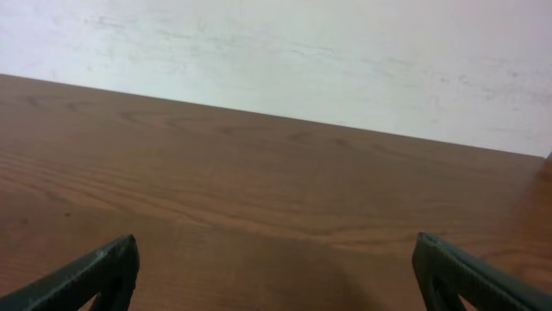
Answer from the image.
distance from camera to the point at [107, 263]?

About 7.8 cm

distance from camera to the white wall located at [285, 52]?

About 54.2 cm

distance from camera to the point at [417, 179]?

About 46.6 cm

